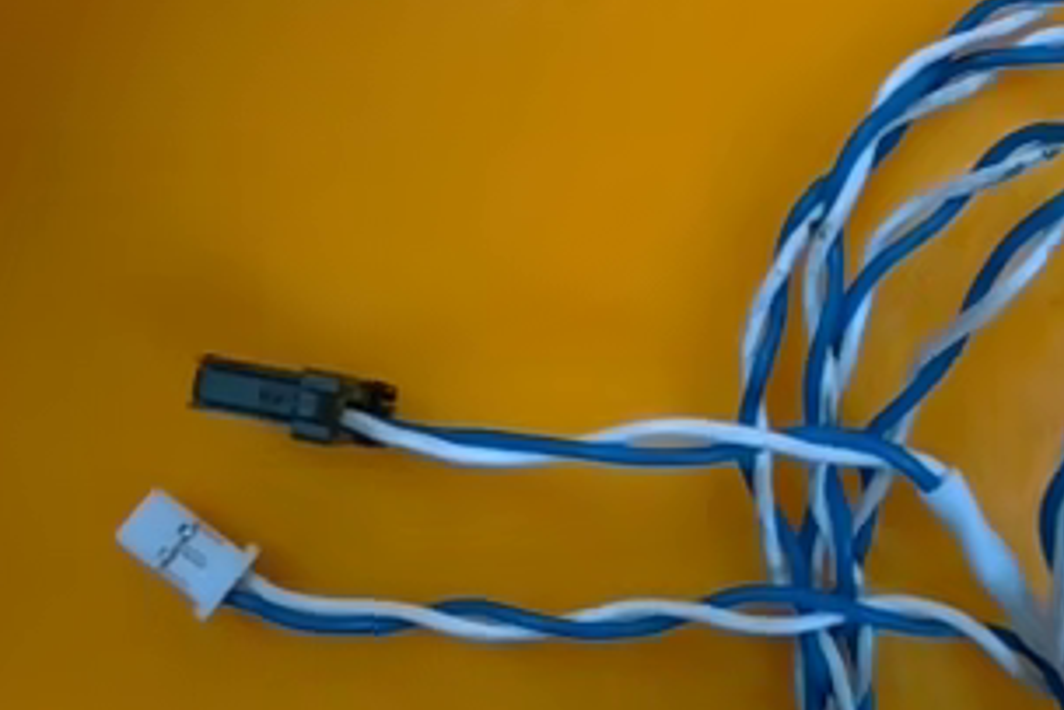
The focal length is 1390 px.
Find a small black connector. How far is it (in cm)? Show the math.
Position in the image: (306, 407)
Opposite edges: (193, 390), (387, 416)
Apparent size = sqrt((387 - 193)^2 + (416 - 390)^2) = 196 px
Actual size ≈ 1.3 cm
Depth = focal length * actual size / apparent size = 1390 * 1.3 / 196 = 9.2 cm
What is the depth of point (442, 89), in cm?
9.5
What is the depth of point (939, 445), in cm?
9.8
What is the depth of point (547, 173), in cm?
9.6
